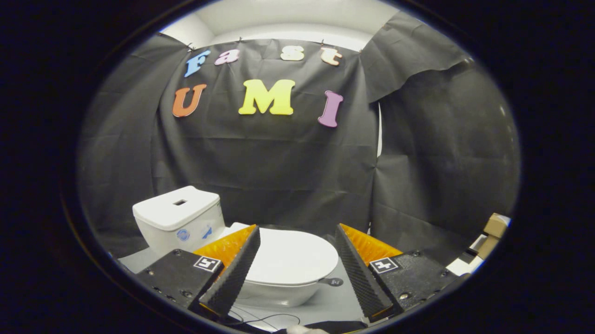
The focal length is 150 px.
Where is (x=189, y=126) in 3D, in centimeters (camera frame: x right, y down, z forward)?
(-90.6, -38.9, 90.4)

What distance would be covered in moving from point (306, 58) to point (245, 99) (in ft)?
2.107

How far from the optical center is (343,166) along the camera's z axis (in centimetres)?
109.0

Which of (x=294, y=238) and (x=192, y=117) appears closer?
(x=294, y=238)

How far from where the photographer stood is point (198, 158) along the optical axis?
97.3 cm

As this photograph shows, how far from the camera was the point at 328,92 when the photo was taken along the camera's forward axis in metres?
0.960

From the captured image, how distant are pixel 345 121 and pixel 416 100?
0.576m

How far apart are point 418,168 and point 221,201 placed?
136.3 centimetres

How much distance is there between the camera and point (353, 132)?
1.015 metres

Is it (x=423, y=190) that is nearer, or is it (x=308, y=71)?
(x=423, y=190)

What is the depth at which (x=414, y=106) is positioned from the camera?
542mm

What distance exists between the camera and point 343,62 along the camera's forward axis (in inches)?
35.27

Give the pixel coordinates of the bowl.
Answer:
(279, 292)

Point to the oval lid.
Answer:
[290, 257]

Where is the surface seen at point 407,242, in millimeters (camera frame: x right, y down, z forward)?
(577, 462, 560)

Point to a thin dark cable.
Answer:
(277, 314)

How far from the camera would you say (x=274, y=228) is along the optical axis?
3.734ft

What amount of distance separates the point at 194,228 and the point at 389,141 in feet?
3.688

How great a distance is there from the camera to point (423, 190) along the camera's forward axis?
0.558 meters
